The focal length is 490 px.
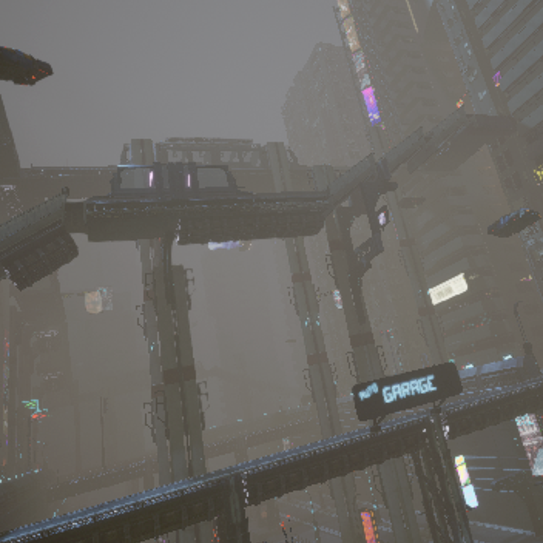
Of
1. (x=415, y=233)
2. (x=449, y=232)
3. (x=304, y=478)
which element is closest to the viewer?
(x=304, y=478)

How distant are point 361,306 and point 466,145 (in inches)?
981

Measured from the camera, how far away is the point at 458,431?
33458 millimetres

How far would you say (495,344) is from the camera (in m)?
61.6

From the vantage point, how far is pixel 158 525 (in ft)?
90.2

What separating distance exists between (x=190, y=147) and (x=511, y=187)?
1500 inches

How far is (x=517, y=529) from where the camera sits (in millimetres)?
44506

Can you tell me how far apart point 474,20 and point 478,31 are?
1635 millimetres

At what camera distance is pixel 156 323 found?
50.9 metres

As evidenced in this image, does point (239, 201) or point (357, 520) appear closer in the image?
point (239, 201)

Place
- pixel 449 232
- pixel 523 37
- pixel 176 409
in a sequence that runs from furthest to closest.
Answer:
pixel 449 232 → pixel 523 37 → pixel 176 409

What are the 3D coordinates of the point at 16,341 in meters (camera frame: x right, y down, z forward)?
(-38.47, 9.88, 86.48)

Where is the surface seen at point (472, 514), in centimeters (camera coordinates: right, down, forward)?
(2071, 2425, 5081)

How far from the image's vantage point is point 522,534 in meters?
43.1

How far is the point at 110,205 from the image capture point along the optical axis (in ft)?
117

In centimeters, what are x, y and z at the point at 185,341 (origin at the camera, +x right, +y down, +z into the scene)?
(-615, 503, 4061)

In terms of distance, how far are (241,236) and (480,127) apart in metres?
28.8

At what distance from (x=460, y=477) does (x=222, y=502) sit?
1564 centimetres

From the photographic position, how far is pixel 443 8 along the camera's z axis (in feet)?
198

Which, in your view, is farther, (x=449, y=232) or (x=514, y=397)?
(x=449, y=232)

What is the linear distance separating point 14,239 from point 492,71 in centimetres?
5318

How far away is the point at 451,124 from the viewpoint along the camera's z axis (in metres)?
48.6

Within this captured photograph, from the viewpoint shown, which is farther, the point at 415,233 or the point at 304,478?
the point at 415,233
